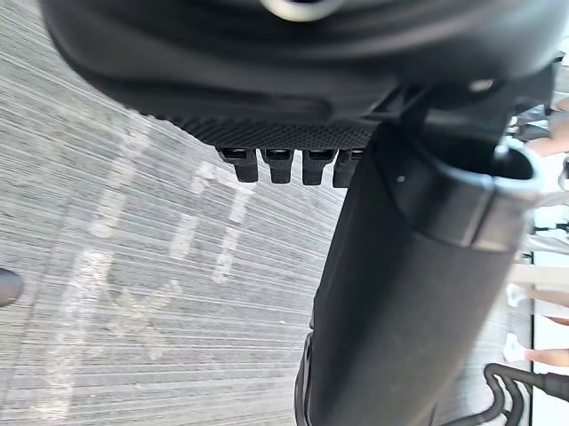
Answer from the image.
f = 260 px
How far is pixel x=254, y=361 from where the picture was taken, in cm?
It's 73.8 cm away.
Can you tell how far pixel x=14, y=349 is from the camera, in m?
Pixel x=14, y=349 sits about 0.435 m away.
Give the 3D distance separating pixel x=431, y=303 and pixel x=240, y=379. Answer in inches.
approx 31.1 in
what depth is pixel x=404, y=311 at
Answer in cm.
It's 5.0 cm away.
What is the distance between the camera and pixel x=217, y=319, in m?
Roughly 0.675 m from the viewpoint.
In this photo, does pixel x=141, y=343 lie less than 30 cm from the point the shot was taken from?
No.
